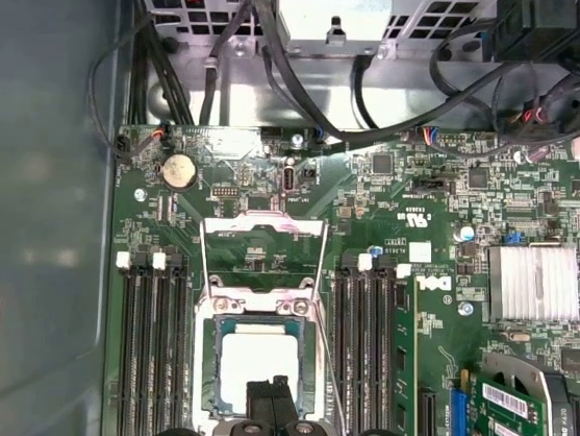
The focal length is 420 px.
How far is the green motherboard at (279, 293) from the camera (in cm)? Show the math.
Physical span ≈ 22.7 cm
Opposite edges: (110, 287), (494, 301)
Span in the image = √((494 − 110)² + (301 − 287)²) = 384 px
Distance = focal length × physical span / span in the image = 420 × 22.7 / 384 = 24.8 cm
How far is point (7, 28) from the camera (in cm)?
14.5
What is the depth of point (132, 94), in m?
0.273
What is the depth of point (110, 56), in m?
0.243
